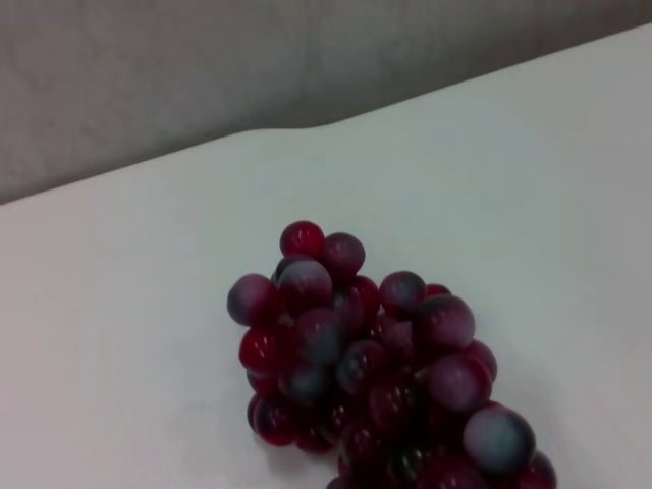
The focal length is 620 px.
distance camera to the grape at (367, 372) (centimetres): 18.8
the table at (153, 307) minus the point at (363, 321) depth (centimetres): 7.8
farthest of the point at (127, 466) and the point at (474, 103): point at (474, 103)
the table at (153, 307) / the grape at (367, 372) distance (centimetres): 13.6
distance from camera to the point at (15, 411) (centimetres): 25.7
